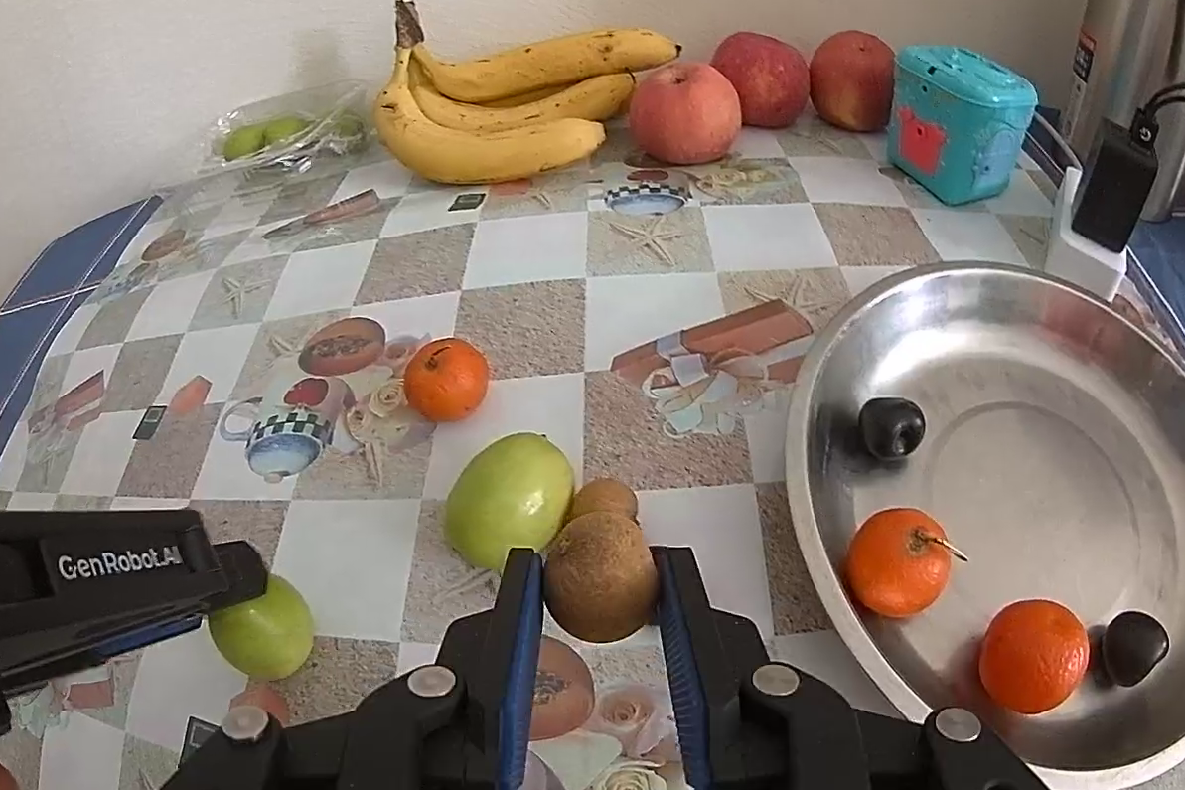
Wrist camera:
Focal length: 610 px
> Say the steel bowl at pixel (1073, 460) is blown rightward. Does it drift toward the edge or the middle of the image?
the edge
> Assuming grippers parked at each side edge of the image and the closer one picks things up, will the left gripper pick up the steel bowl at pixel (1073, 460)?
no
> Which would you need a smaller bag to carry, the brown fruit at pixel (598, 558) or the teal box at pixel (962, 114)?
the brown fruit
